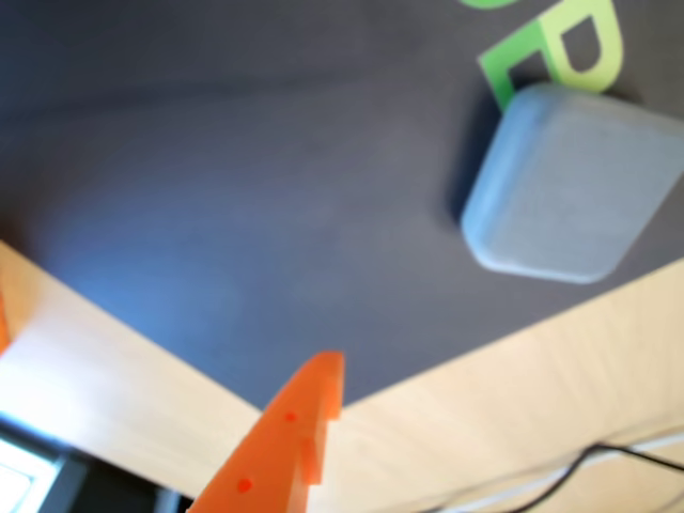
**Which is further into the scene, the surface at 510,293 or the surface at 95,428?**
The surface at 95,428.

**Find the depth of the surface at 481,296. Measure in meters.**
~0.179 m.

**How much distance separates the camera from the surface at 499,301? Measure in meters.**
~0.182 m.

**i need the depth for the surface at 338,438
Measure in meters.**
~0.252 m.

